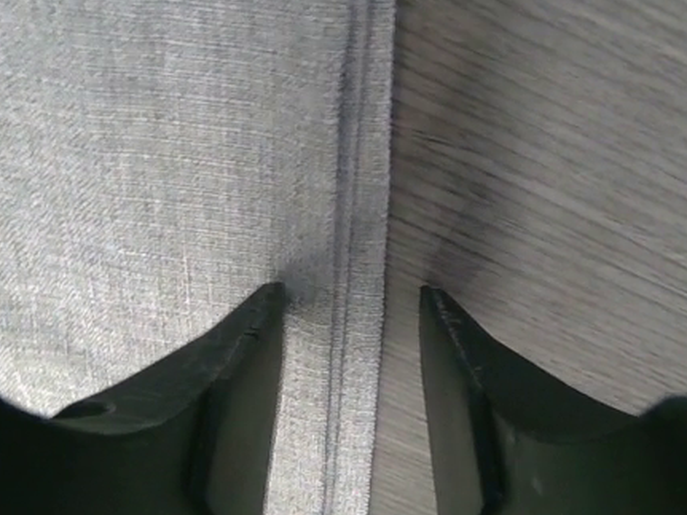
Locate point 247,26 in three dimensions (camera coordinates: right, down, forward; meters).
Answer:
(-0.019, -0.046, 0.121)

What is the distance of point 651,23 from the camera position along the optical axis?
0.370 ft

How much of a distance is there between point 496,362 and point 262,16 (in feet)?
0.257

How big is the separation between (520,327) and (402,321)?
0.093 feet

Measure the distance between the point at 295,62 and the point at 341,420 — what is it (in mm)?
95

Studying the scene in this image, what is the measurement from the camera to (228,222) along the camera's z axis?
0.473 ft

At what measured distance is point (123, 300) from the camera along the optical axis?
158 mm

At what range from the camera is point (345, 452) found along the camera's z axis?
17.6 centimetres

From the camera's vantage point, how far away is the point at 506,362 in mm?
96

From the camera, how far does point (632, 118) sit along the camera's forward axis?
0.122 m

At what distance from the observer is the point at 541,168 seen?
130 mm

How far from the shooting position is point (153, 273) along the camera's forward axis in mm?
153

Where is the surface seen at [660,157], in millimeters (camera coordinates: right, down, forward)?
(65, -21, 125)

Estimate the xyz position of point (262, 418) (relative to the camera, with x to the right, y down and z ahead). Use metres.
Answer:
(-0.016, 0.031, 0.123)

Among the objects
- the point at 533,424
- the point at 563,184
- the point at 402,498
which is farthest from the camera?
the point at 402,498

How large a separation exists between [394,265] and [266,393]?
1.62 inches

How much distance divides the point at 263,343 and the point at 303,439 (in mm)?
63

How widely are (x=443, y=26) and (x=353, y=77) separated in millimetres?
20

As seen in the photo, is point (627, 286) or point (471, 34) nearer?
point (471, 34)

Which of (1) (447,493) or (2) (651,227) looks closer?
(1) (447,493)

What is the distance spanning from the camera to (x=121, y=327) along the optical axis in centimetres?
16.3

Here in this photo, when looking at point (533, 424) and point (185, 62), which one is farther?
point (185, 62)

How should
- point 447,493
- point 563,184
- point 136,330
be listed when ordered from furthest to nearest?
1. point 136,330
2. point 563,184
3. point 447,493
